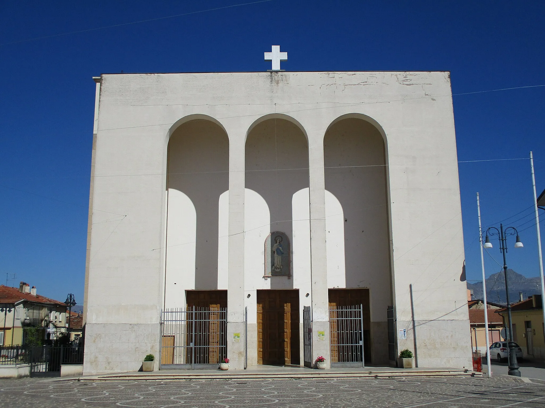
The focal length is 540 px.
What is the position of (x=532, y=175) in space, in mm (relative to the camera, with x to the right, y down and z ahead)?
(9139, -995, 18781)

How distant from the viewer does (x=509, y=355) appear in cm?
2028

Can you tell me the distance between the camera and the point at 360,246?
72.4 ft

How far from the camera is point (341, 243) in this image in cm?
2208

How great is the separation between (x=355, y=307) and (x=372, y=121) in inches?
295

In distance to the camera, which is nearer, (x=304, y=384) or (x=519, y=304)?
(x=304, y=384)

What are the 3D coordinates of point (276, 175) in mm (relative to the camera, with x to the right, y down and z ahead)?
(176, -1223, 22875)

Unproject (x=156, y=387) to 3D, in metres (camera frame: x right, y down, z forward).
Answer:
(-3.39, 5.40, 15.70)

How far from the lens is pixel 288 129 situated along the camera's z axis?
23.2 metres

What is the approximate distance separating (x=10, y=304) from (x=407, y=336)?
2597 centimetres

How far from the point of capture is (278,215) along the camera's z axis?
73.7 feet

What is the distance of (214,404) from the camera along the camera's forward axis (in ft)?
40.6

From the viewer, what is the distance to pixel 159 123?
2094 cm

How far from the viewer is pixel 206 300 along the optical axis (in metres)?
22.0

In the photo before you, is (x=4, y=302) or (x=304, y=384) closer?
(x=304, y=384)

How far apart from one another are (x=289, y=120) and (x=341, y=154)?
2.94 metres

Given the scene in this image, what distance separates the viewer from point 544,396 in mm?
13383

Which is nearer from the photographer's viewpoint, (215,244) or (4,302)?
(215,244)

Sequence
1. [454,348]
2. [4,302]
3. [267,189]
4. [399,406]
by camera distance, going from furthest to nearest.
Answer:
[4,302], [267,189], [454,348], [399,406]

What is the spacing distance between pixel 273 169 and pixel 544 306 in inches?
452

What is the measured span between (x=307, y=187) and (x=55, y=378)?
1201 cm

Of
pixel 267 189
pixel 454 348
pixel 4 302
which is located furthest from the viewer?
pixel 4 302

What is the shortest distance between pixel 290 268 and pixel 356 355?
4.31 meters
